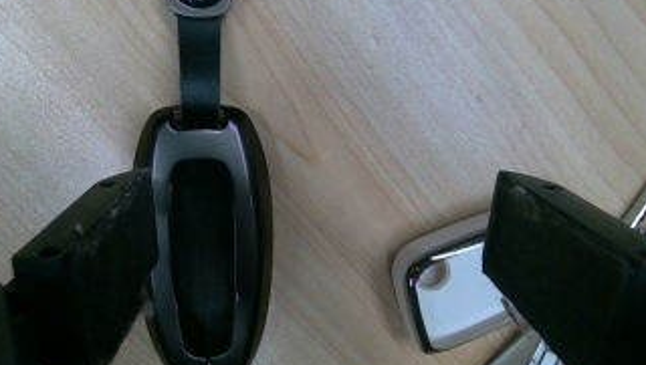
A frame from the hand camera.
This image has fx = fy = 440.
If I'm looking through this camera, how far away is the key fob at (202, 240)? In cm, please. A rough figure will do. 12 centimeters
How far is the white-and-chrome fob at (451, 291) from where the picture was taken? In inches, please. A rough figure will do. 6 inches
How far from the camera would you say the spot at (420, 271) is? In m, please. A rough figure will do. 0.15 meters
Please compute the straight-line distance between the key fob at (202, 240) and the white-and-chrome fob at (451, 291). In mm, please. 86 millimeters
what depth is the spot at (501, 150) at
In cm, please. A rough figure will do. 16 centimeters
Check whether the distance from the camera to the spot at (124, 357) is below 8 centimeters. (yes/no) no
